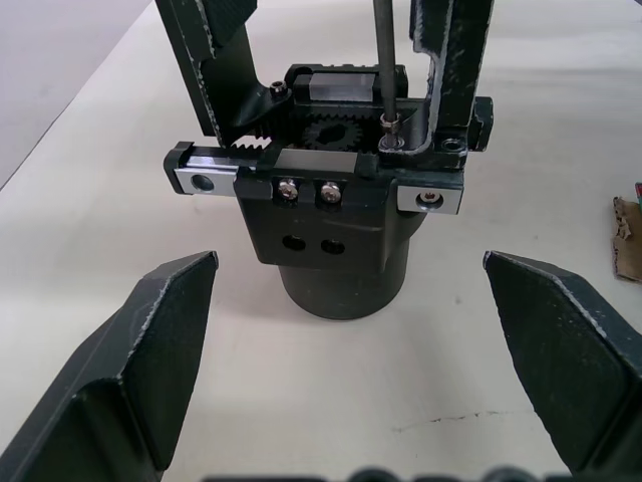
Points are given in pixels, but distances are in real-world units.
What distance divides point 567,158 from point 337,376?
0.142 meters

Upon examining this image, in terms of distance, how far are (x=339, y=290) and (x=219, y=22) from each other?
0.252ft

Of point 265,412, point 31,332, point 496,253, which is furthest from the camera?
point 31,332

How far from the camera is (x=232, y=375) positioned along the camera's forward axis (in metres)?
0.125

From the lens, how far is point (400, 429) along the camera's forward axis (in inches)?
4.33

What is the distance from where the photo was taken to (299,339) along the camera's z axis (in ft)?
0.431

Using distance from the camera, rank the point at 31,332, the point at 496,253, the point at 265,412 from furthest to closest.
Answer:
the point at 31,332
the point at 265,412
the point at 496,253

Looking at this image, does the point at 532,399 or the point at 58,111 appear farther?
the point at 58,111

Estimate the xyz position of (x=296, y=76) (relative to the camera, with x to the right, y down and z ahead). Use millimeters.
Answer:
(-7, -49, 119)

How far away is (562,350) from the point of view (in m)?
0.070

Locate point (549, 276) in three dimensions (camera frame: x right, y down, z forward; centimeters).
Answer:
(4.4, 0.7, 7.5)

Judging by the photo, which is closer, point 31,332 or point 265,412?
point 265,412

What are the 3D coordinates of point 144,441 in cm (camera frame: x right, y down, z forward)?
(-2.9, 3.3, 6.5)

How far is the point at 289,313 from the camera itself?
13.8cm

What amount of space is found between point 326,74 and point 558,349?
9.2cm

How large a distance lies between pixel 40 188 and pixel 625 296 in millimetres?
261

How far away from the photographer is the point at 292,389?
0.120m

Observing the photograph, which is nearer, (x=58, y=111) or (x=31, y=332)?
(x=31, y=332)

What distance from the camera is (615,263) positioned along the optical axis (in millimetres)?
138

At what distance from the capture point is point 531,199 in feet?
0.532

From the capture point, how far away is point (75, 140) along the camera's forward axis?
23.1 centimetres

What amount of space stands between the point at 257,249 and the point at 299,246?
0.011m
